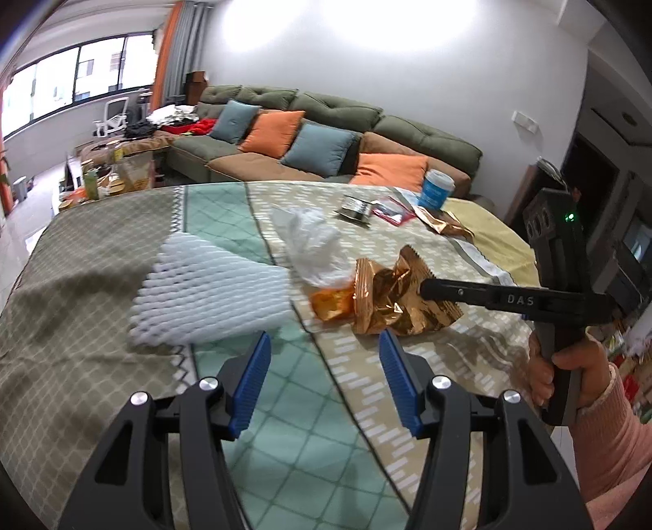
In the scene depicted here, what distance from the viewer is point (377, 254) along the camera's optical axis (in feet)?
0.910

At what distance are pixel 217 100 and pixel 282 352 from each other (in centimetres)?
268.7

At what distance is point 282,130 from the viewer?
1491 millimetres

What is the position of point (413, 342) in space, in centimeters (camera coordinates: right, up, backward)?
(6.8, -5.6, -18.7)

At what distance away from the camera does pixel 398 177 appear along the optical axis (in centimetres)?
117.3

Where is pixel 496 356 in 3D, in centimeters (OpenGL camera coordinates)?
(16.2, -8.1, -19.1)

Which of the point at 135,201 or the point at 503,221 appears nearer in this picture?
the point at 135,201

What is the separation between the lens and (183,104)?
2231 mm

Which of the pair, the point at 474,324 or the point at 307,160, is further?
the point at 307,160

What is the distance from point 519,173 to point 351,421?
5.404 feet

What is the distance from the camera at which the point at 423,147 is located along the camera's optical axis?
1.226 metres

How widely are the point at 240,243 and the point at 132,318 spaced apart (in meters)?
0.124

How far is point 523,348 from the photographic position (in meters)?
0.207

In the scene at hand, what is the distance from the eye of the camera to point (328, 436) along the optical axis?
0.389 feet

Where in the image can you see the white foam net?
(212,294)

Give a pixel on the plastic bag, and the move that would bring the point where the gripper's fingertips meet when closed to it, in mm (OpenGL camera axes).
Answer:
(314, 245), offset (-12, 59, -93)

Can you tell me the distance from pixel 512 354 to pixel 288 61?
2.484 metres

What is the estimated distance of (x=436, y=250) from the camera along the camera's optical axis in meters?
0.322

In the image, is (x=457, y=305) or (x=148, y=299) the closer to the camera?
(x=148, y=299)
